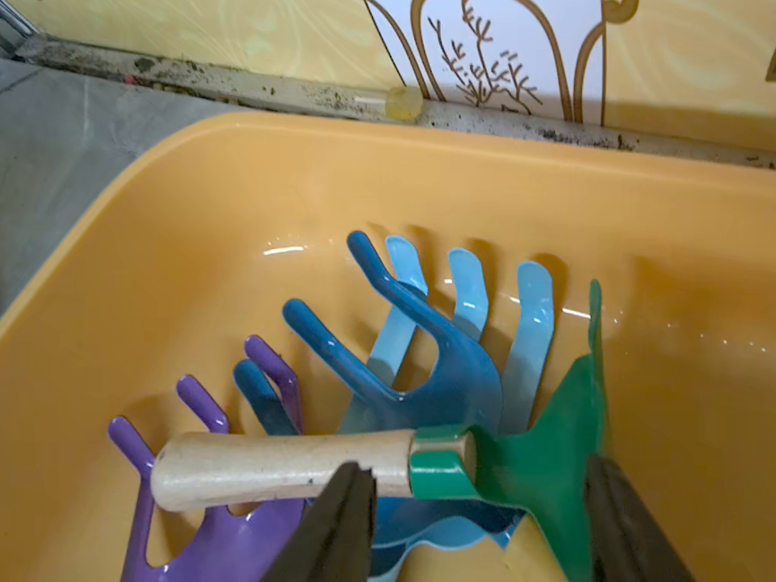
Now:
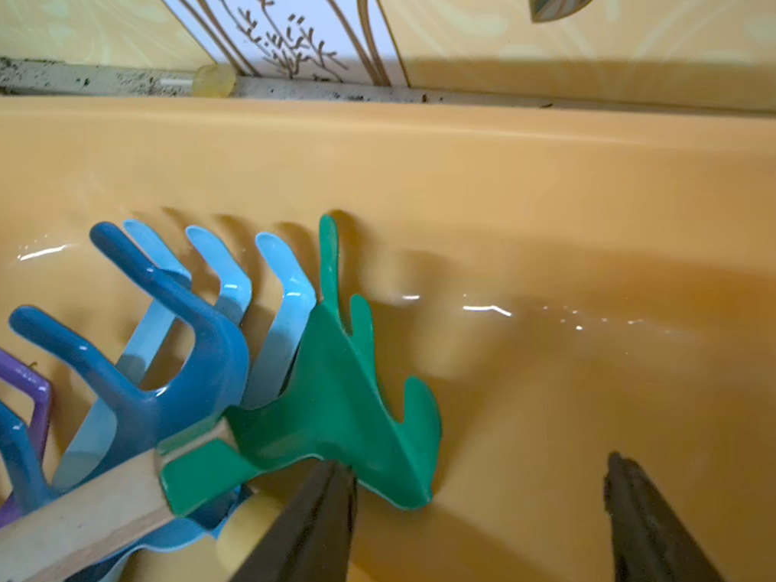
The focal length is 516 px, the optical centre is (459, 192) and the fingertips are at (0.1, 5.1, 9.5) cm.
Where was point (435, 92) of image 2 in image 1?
[630, 134]
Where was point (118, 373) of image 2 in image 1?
[371, 374]
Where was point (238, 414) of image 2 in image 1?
[481, 437]
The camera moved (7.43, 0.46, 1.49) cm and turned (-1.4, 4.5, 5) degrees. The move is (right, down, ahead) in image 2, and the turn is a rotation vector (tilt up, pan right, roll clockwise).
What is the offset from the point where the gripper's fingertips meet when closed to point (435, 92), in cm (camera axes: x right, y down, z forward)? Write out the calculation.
Same point in image 1: (630, 134)
Lens distortion: small
Without the rotation = (630, 134) rotated by (1.4, -4.5, -5) degrees = (581, 110)
Shift in x = 581 - 435 = 146 px
Pixels from centre = 581 - 459 = 122 px
Depth = (focal length * move right - pixels from centre * move ahead) / shift = (516 * 7.43 - 122 * 1.49) / 146 = (3833.88 - 181.78) / 146 = 3652.1 / 146 = 25.0 cm
Right of the camera ≈ -1.2 cm
Down from the camera ≈ -4.5 cm
Offset = (right, down, depth) - fingertips = (-1.2, -4.5, 25.0) - (0.1, 5.1, 9.5) = (-1.3, -9.6, 15.5) cm
Between the fingers? no
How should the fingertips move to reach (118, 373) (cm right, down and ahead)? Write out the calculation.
Same point in image 1: (371, 374)
Lens distortion: small
Without the rotation = (371, 374) rotated by (1.4, -4.5, -5) degrees = (346, 371)
Shift in x = 346 - 118 = 228 px
Pixels from centre = 346 - 459 = -113 px
Depth = (focal length * move right - pixels from centre * move ahead) / shift = (516 * 7.43 - (-113) * 1.49) / 228 = (3833.88 - (-168.37)) / 228 = 4002.25 / 228 = 17.6 cm
Right of the camera ≈ -11.7 cm
Down from the camera ≈ 5.7 cm
Offset = (right, down, depth) - fingertips = (-11.7, 5.7, 17.6) - (0.1, 5.1, 9.5) = (-11.8, 0.6, 8.1) cm
Between the fingers? no
